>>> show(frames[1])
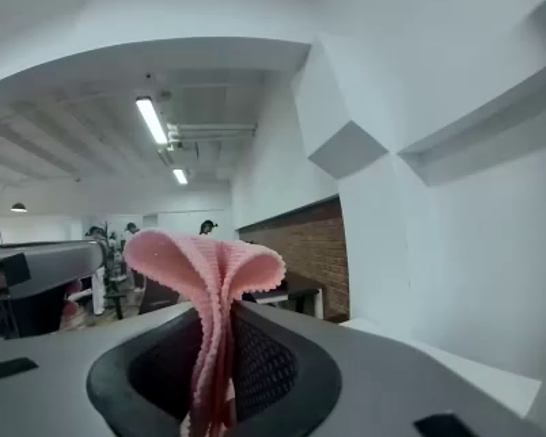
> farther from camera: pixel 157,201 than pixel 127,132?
Yes
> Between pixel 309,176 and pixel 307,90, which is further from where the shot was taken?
Pixel 309,176
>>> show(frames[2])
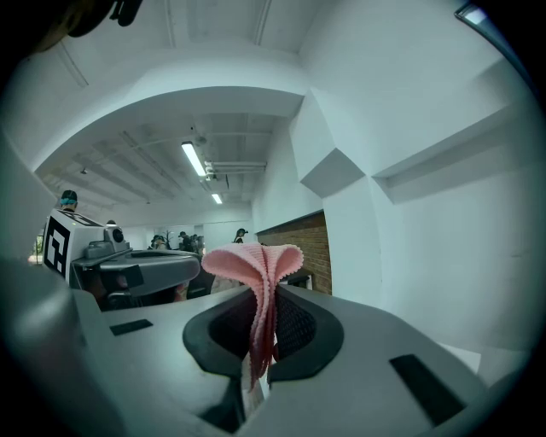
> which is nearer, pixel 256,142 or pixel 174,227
Pixel 256,142
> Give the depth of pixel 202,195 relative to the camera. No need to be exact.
4.7 metres
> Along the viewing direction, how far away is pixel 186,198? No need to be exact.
4.5 metres
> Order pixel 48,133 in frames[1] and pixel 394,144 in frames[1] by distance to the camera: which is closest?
Pixel 394,144 in frames[1]
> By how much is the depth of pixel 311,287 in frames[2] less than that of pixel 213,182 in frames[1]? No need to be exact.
3.6 metres
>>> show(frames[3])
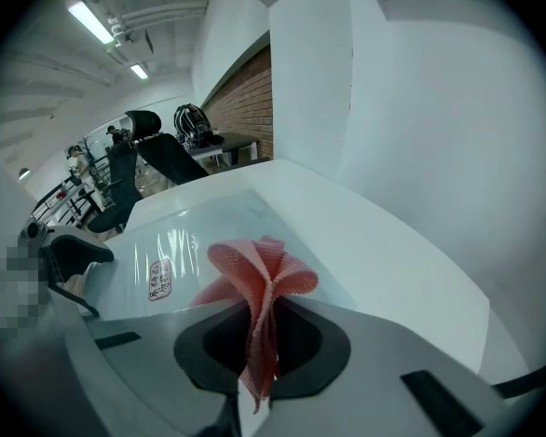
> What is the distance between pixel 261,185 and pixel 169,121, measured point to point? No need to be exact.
4.8 metres
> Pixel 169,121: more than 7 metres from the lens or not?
No
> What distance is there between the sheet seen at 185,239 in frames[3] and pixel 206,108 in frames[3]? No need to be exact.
4.0 metres
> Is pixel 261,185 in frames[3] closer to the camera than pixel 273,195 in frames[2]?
Yes
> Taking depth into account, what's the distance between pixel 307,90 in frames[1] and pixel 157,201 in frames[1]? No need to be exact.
4.7 metres
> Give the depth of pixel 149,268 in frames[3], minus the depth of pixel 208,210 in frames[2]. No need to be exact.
-4.6 metres
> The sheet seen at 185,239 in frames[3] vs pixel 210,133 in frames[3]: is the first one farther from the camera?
No
